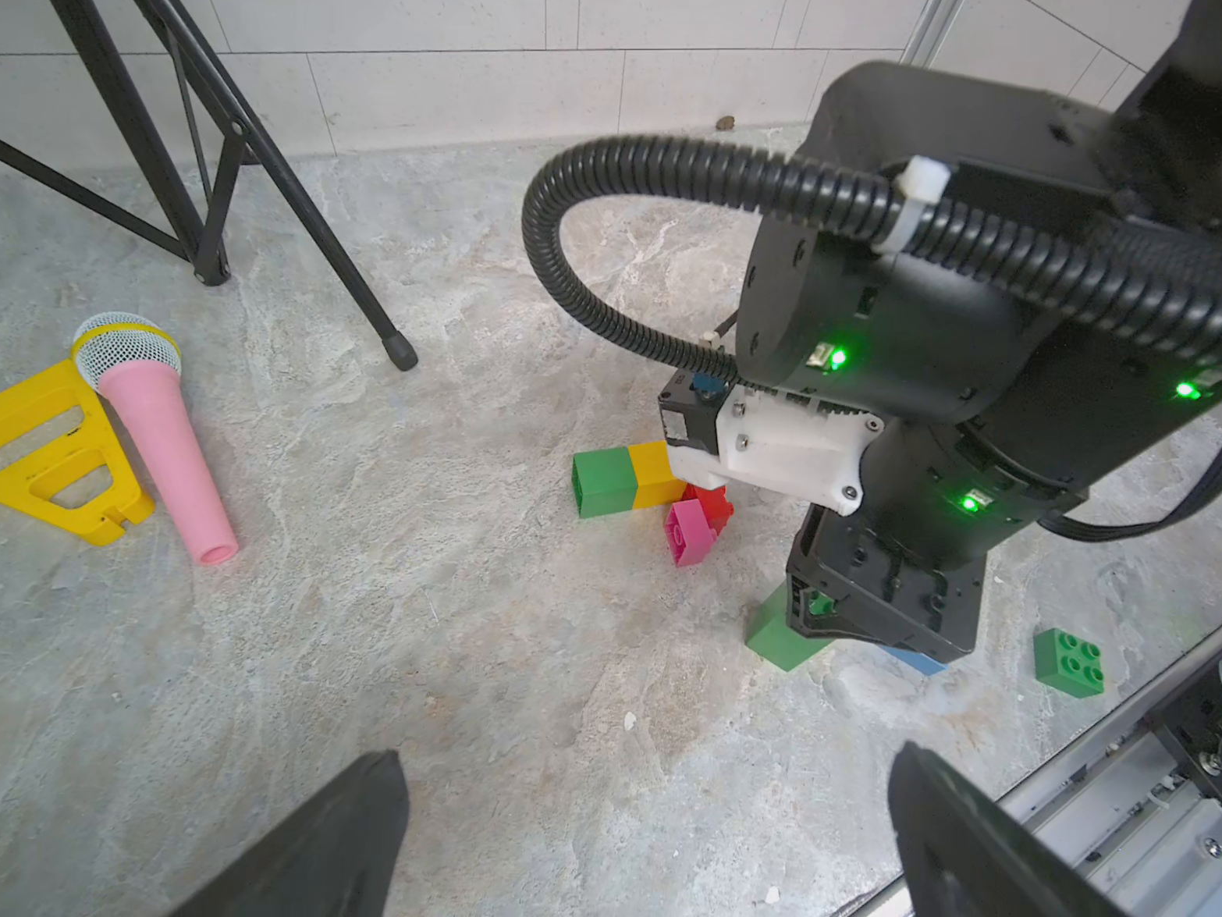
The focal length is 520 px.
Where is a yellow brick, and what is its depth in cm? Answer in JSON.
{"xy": [662, 489], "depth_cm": 35.8}
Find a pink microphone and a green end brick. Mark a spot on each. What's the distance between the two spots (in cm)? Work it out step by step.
Pink microphone: pixel (126, 356), depth: about 32.0 cm
Green end brick: pixel (1068, 658), depth: about 34.0 cm
Difference across the image: about 62.0 cm
Depth difference = 34.0 - 32.0 = 2.0 cm
Distance = sqrt(difference across the image^2 + depth difference^2) = sqrt(62.0^2 + 2.0^2) = 62.0 cm
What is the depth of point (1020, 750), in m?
0.33
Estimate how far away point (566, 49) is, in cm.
56.7
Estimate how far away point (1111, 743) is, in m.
0.34
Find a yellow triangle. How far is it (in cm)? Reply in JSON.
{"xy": [58, 466], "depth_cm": 30.7}
